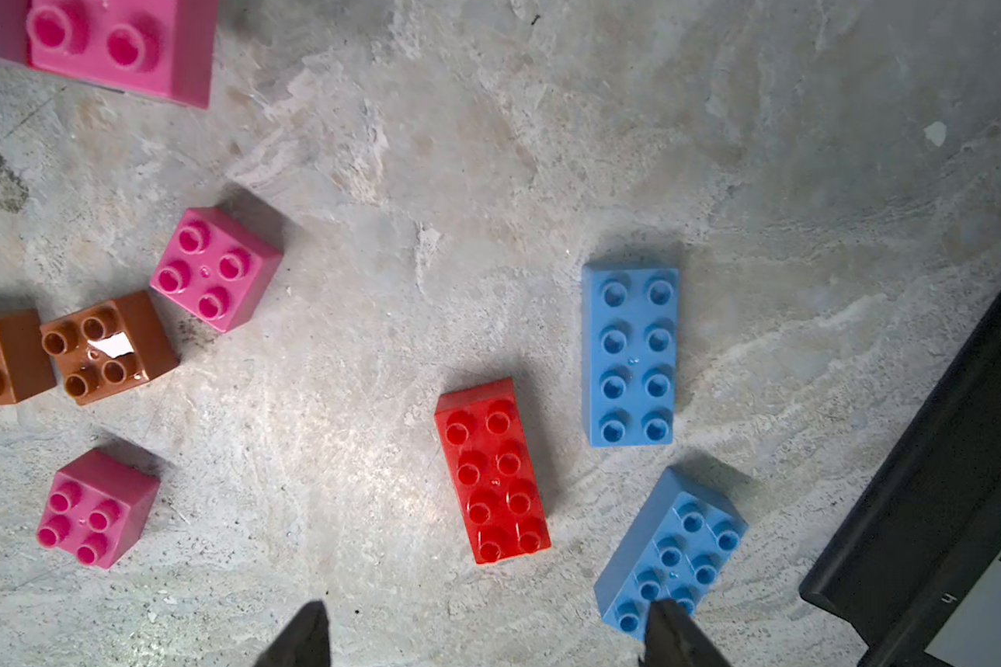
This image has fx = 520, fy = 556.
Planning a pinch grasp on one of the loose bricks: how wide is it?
3.1 cm
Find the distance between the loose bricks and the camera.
20.2 cm
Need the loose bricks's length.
6.7 cm
